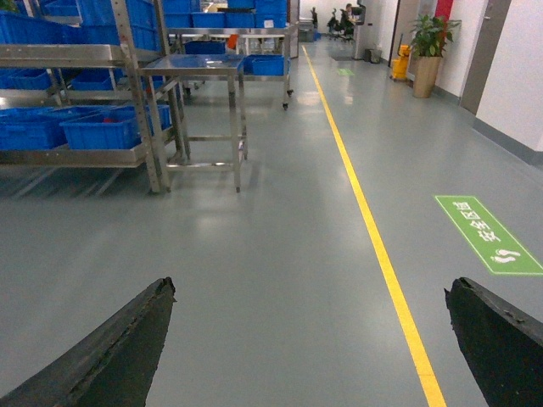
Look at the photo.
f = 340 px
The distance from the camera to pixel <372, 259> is 1.67 metres.
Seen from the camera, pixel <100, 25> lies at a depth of 2.04 metres.
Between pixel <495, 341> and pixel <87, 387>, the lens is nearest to pixel <87, 387>.
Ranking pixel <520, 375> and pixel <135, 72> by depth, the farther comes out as pixel <135, 72>.
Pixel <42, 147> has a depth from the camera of 1.99 metres.
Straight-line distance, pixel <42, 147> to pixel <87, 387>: 2.38 metres.
